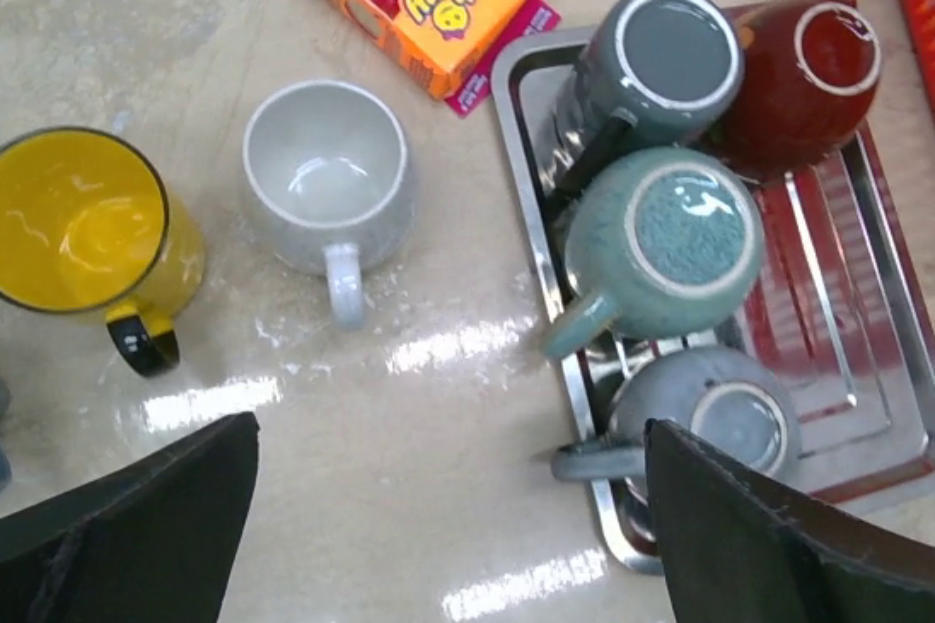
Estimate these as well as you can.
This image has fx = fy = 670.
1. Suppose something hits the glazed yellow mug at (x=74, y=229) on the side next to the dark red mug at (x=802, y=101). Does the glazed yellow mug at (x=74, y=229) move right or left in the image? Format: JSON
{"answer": "left"}
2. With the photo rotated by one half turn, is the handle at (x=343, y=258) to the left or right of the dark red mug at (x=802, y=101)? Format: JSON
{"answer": "right"}
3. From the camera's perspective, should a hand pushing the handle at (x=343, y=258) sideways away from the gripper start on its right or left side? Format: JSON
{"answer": "right"}
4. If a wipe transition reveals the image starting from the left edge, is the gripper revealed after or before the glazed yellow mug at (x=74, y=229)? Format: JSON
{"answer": "after"}
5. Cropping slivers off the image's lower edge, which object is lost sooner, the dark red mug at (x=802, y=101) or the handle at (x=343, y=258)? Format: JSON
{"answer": "the handle"}
